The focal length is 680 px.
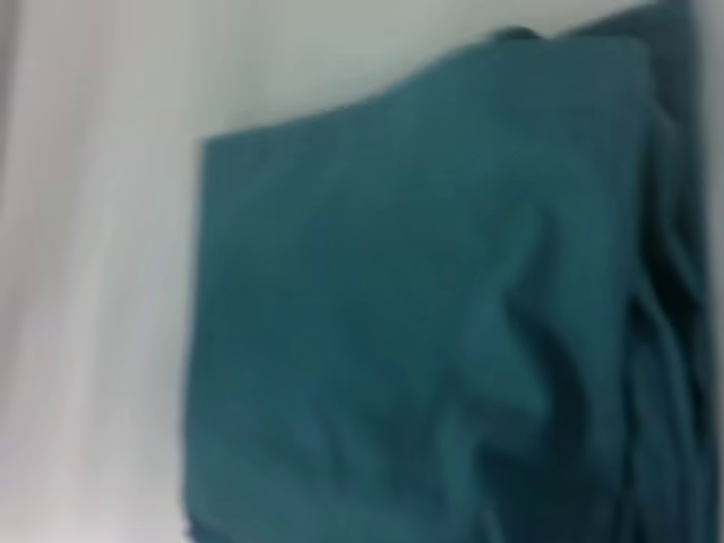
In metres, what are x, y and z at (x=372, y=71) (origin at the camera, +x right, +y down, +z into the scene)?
(0.002, -0.090, 0.306)

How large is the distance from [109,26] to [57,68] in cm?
8.6

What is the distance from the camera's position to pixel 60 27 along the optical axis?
56.0 centimetres

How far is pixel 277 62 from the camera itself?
355 millimetres

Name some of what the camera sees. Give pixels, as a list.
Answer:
- shirt (430, 317)

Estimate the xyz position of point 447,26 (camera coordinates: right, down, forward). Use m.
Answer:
(0.033, -0.103, 0.287)

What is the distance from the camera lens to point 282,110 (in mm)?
347

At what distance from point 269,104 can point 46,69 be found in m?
0.314

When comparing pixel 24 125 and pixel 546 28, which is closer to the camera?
pixel 546 28

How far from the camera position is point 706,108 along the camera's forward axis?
20.7 cm

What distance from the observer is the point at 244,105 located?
0.369 metres

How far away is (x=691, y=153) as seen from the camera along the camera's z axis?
0.683 feet

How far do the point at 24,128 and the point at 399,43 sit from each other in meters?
0.426

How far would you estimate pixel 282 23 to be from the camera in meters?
0.360

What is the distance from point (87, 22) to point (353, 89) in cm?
31.6

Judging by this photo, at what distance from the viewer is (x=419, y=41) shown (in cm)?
29.0
